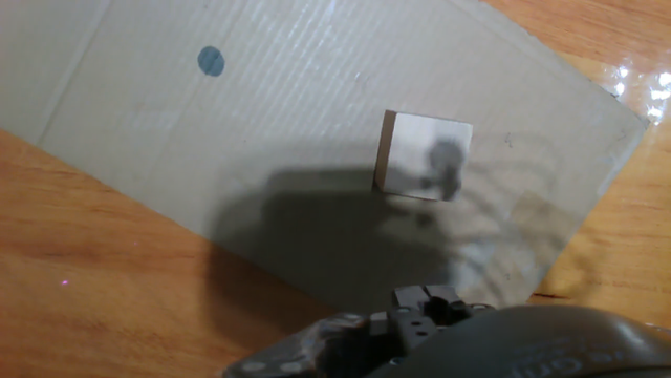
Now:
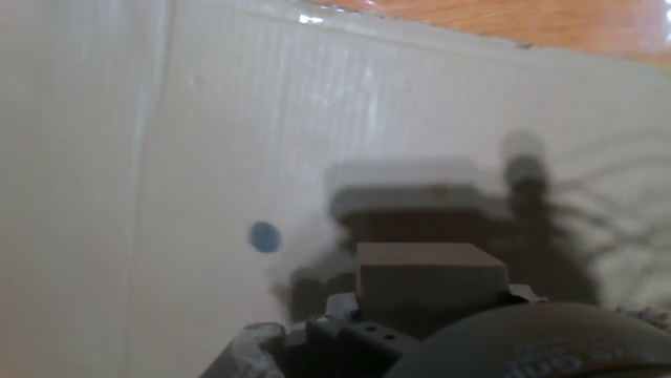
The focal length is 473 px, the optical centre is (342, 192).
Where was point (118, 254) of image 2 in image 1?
[83, 25]
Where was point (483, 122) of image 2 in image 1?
[413, 40]
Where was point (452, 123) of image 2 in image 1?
[390, 30]
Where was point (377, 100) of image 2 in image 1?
out of view
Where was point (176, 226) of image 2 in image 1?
[140, 21]
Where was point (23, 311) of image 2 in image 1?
out of view
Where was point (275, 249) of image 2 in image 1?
[217, 73]
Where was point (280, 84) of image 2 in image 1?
out of view
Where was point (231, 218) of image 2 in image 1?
[188, 34]
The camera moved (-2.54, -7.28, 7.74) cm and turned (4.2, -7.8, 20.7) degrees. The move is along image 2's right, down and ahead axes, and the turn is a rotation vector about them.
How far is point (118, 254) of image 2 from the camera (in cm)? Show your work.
Match in image 1: (83, 25)
Lens distortion: small
With the camera's turn undone = (83, 25) rotated by (-4.2, 7.8, -20.7) degrees = (131, 154)
Parallax in y = 154 - 254 = -100 px
Pixels from centre = 154 - 192 = -38 px
Depth = (focal length * move down - pixels from centre * move ahead) / parallax = (473 * (-7.28) - (-38) * 7.74) / (-100) = (-3443.44 - (-294.12)) / (-100) = -3149.32 / (-100) = 31.5 cm
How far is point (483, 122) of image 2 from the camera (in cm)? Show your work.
Match in image 1: (413, 40)
Lens distortion: small
With the camera's turn undone = (413, 40) rotated by (-4.2, 7.8, -20.7) degrees = (424, 47)
Parallax in y = 47 - 122 = -75 px
Pixels from centre = 47 - 192 = -145 px
Depth = (focal length * move down - pixels from centre * move ahead) / parallax = (473 * (-7.28) - (-145) * 7.74) / (-75) = (-3443.44 - (-1122.3)) / (-75) = -2321.14 / (-75) = 30.9 cm
